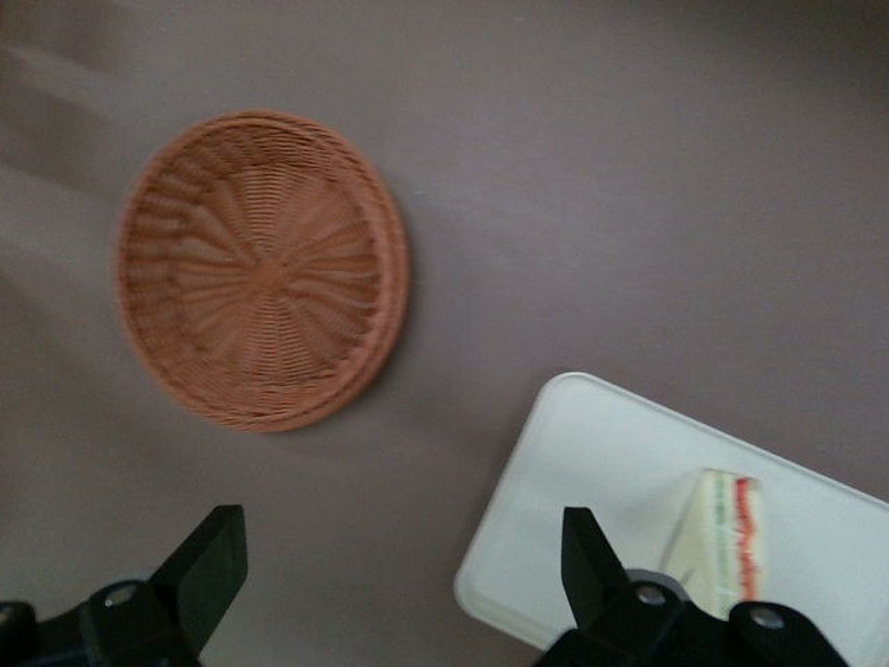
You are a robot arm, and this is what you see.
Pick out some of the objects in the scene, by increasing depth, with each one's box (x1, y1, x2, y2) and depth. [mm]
- white tray: [456, 374, 889, 667]; 502 mm
- brown wicker basket: [117, 111, 408, 432]; 535 mm

